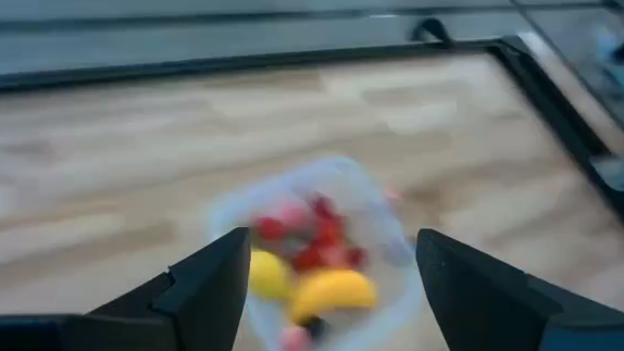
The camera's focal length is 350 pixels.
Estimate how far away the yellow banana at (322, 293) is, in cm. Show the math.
Real size ≈ 9.8 cm
Endpoints: (289, 301), (373, 283)
Apparent size = √((373 − 289)² + (301 − 283)²) = 86 px
Distance from the camera = focal length × real size / apparent size = 350 × 9.8 / 86 = 39.9 cm
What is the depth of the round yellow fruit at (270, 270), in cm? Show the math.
Real size ≈ 4.9 cm
Endpoints: (267, 299), (273, 254)
Apparent size = √((273 − 267)² + (299 − 254)²) = 45 px
Distance from the camera = focal length × real size / apparent size = 350 × 4.9 / 45 = 38.1 cm
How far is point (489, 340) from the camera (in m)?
0.07
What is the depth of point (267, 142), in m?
0.47
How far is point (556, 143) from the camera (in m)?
0.68
